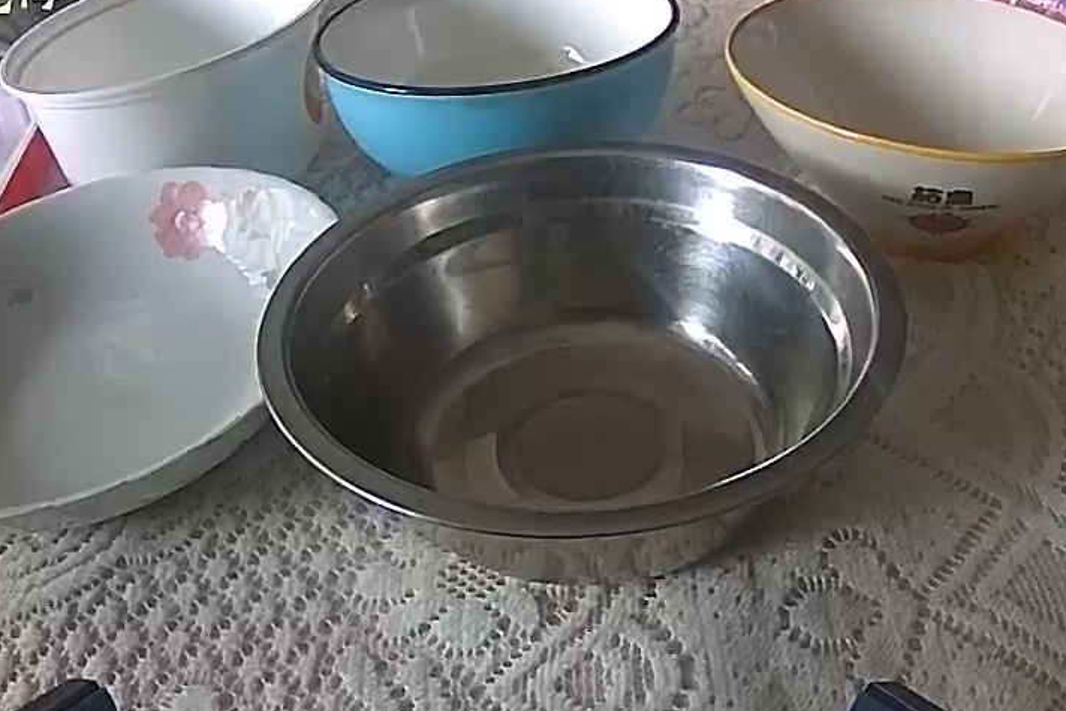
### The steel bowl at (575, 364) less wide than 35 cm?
Yes

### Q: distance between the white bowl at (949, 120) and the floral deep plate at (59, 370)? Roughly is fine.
Roughly 36 cm

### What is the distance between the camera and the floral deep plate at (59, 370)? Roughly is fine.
Roughly 39 cm

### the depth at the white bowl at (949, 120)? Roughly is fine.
Roughly 42 cm

